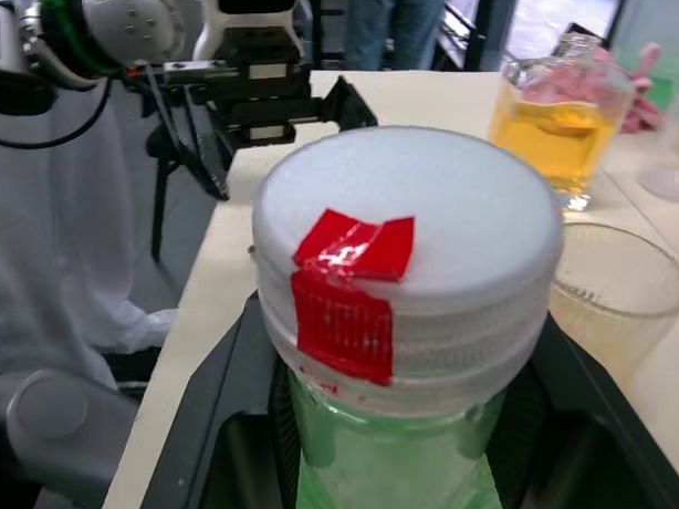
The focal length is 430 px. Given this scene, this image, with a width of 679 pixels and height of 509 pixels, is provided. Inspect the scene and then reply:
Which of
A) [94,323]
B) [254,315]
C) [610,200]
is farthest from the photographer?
[94,323]

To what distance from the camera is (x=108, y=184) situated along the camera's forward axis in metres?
0.790

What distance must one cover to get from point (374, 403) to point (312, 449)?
2.0 centimetres

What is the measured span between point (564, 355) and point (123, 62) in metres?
0.327

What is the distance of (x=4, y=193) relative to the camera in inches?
23.44

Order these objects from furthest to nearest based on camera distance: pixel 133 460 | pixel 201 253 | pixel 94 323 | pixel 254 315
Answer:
pixel 94 323
pixel 201 253
pixel 133 460
pixel 254 315

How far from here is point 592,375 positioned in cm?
6.4

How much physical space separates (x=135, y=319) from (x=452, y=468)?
1103 mm

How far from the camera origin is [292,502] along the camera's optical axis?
0.068m

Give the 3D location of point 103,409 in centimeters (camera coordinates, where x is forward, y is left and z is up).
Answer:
(39.9, 22.0, -14.5)

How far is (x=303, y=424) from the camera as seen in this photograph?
0.068 m

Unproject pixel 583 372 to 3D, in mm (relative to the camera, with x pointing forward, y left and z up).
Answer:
(64, -36, -18)

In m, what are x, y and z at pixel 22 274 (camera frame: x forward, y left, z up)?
(0.661, 0.492, -0.032)

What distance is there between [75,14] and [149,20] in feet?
0.163

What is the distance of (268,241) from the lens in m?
0.056

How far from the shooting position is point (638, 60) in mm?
550

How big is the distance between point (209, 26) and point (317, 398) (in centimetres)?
21.7

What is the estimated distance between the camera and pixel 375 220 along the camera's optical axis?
0.057 metres

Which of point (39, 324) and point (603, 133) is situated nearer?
point (603, 133)

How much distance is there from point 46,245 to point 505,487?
791 mm

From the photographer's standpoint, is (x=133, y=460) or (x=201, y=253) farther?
(x=201, y=253)

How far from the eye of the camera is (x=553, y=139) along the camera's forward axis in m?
0.363

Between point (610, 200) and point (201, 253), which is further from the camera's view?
point (610, 200)
